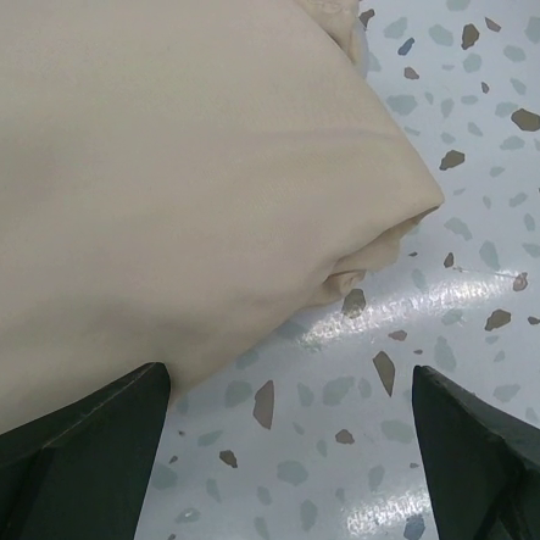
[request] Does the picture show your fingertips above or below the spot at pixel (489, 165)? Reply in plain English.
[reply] In the picture, the fingertips are below the spot at pixel (489, 165).
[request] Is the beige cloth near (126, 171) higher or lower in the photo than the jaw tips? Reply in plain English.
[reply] The beige cloth near (126, 171) is higher in the photo.
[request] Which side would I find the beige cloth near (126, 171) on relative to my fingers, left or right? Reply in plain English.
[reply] The beige cloth near (126, 171) lies to the gripper's left.
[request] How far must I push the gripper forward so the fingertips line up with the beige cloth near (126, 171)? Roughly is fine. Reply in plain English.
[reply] The gripper's remaining advance to be level with the beige cloth near (126, 171) is 4cm.
